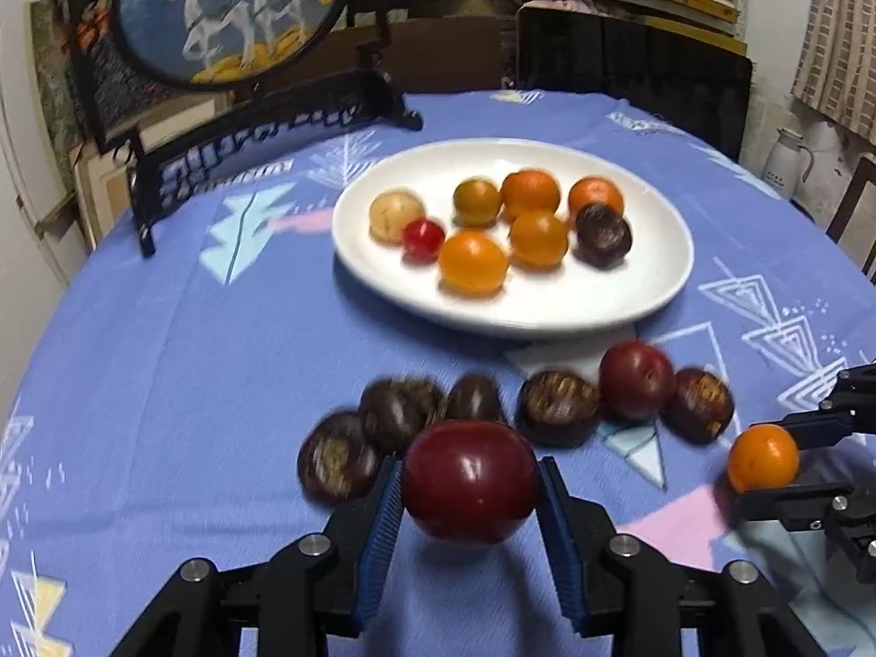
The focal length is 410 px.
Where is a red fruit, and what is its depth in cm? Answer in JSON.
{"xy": [472, 478], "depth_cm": 9.8}
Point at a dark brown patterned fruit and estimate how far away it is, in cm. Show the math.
Location: (559, 406)
Edge pixels: (518, 402), (601, 414)
Apparent size = √((601 - 518)² + (414 - 402)²) = 84 px
True size ≈ 3.8 cm
Distance from the camera = focal length · true size / apparent size = 410 · 3.8 / 84 = 18.5 cm
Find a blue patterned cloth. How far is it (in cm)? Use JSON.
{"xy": [178, 379], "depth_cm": 20.6}
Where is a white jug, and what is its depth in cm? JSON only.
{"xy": [783, 162], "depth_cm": 94.3}
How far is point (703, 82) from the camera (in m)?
1.20
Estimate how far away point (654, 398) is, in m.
0.17
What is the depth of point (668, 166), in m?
0.40
